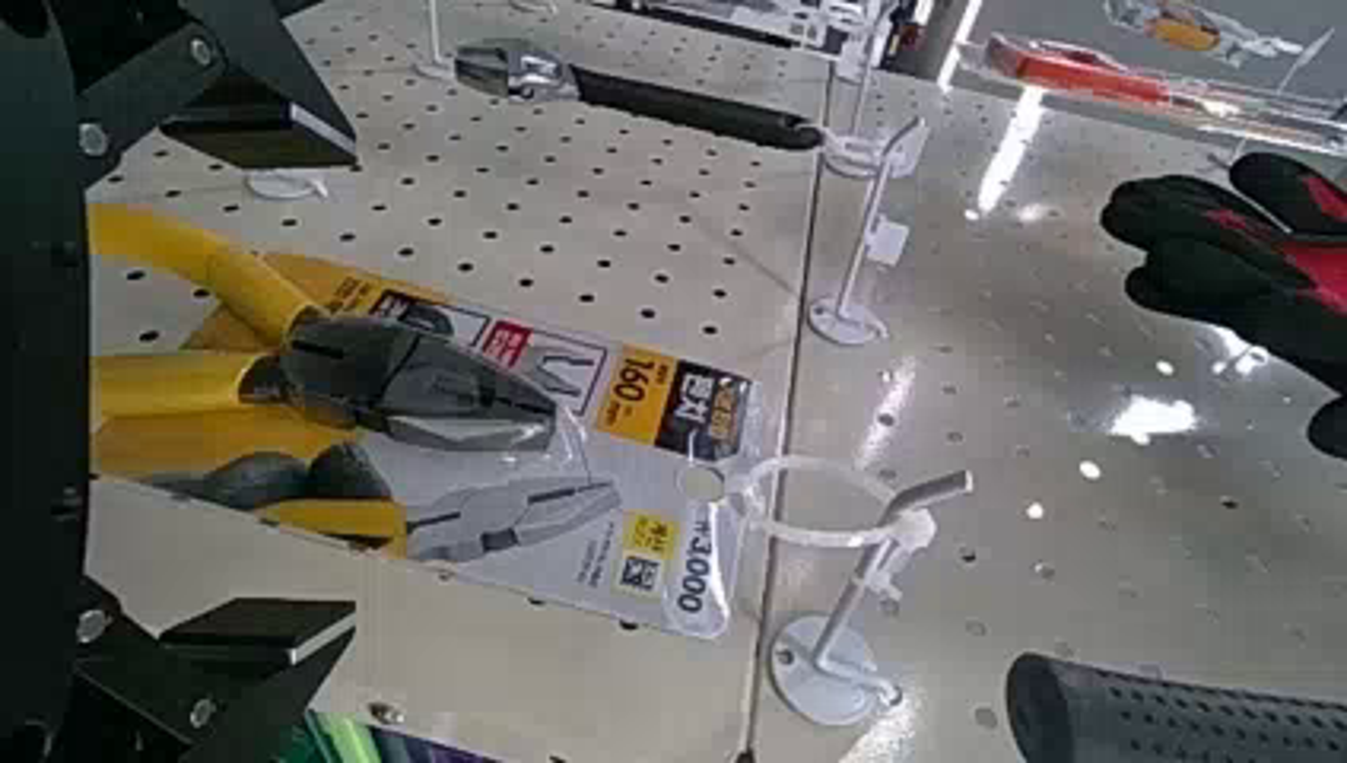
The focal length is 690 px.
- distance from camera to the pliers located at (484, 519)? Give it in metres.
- 0.139 metres
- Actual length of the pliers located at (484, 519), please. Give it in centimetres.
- 4.2 centimetres
